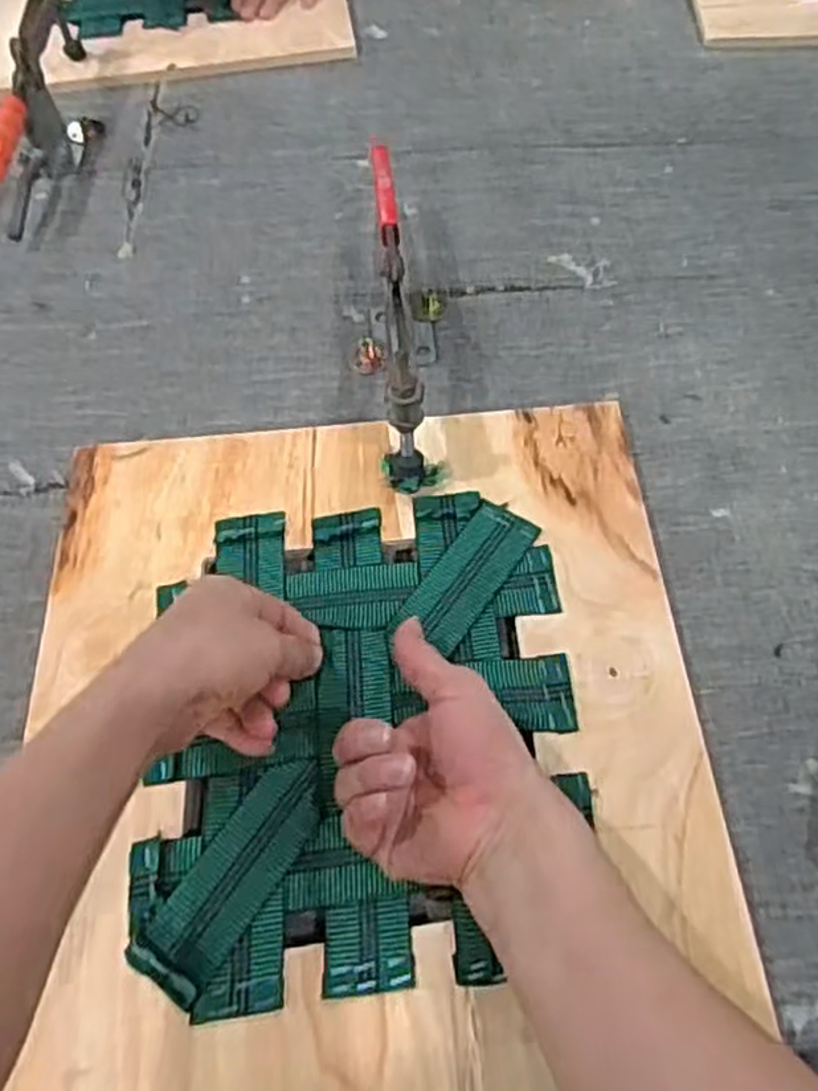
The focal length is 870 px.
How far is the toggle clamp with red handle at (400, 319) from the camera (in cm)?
66.1
